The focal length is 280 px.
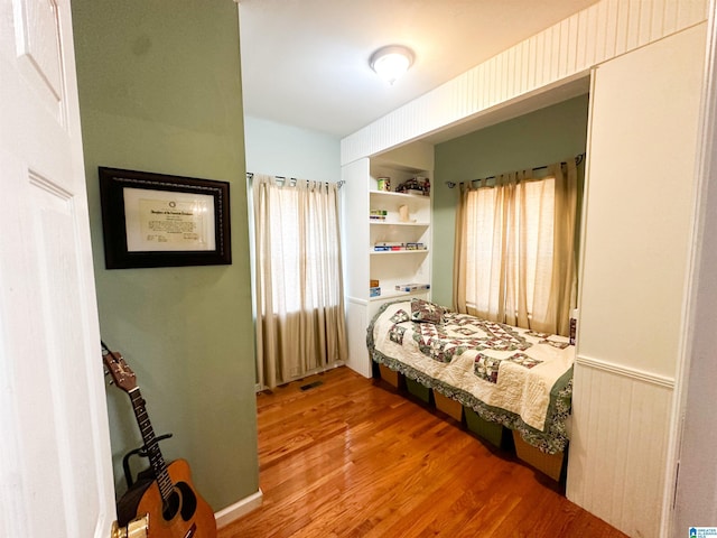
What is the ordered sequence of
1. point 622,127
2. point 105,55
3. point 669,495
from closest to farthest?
point 669,495 → point 105,55 → point 622,127

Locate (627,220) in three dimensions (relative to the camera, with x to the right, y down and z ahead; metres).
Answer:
(1.26, -0.23, 1.32)

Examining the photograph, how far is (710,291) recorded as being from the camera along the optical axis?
0.45m

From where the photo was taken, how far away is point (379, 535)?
1.39 m

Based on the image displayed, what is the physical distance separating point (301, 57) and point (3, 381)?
2047mm

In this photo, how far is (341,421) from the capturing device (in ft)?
7.54

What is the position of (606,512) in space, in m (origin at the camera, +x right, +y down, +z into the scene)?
(1.27, 1.24, 1.44)

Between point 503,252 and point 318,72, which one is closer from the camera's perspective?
point 318,72

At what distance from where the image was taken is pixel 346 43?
1610mm

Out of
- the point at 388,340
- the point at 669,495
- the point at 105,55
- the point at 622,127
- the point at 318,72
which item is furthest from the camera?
the point at 388,340

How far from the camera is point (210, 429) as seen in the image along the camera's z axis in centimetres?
139

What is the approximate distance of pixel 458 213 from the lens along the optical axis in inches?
123

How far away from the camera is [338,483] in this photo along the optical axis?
170cm

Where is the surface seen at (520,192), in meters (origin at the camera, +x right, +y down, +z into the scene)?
(1.51, -0.71, 2.63)

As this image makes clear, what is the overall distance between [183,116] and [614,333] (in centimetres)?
226

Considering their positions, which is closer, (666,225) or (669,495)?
(669,495)

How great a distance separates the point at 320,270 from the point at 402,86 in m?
1.80

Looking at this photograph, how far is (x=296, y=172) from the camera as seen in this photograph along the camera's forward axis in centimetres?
285

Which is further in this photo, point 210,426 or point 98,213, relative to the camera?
point 210,426

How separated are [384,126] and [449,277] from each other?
1.81 m

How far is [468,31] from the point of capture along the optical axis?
5.05 ft

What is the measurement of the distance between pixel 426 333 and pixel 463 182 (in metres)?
1.76

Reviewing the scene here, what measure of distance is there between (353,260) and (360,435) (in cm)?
167
